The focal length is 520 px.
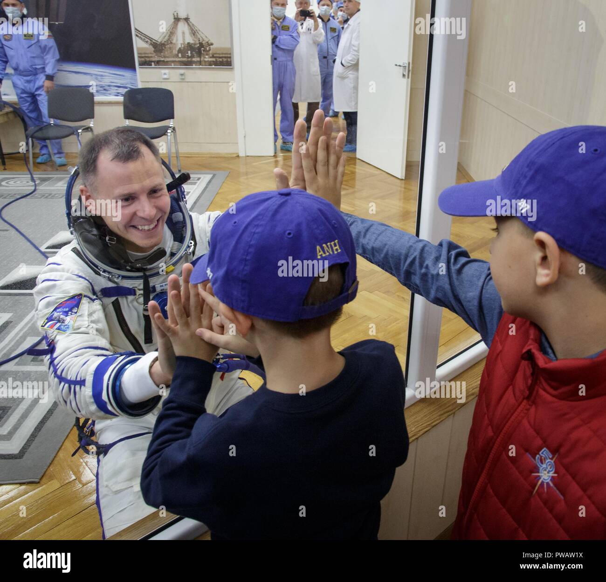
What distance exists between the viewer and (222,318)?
0.71 metres

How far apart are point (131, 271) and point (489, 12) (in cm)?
106

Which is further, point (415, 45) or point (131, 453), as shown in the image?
point (415, 45)

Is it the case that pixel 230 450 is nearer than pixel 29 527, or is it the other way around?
pixel 230 450

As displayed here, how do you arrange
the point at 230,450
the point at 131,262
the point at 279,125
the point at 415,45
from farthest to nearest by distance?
1. the point at 279,125
2. the point at 415,45
3. the point at 131,262
4. the point at 230,450

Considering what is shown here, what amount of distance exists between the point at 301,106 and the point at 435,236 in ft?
25.7

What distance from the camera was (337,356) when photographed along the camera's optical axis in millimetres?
743

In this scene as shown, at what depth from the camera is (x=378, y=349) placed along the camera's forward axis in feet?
2.71

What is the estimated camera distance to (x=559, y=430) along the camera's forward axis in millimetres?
753

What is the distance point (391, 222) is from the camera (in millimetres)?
3104

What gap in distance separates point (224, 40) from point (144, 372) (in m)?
5.06

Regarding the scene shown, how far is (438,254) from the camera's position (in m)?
1.03

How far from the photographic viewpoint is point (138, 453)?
1.17 metres

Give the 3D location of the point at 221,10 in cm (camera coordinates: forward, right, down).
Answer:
(507, -80, -274)

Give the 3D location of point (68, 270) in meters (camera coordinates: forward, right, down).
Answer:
(1.11, -0.50, -0.04)

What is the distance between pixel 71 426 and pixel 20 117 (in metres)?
4.29

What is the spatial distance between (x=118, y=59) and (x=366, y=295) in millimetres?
4356

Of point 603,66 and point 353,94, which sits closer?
point 603,66

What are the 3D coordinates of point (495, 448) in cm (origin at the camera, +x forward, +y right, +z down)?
(87, 32, 26)

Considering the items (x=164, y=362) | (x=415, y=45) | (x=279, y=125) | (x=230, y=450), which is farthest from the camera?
(x=279, y=125)

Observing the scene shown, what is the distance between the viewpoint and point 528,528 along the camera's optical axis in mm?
814

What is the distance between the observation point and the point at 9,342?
2.37 meters

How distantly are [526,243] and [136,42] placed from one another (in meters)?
5.49
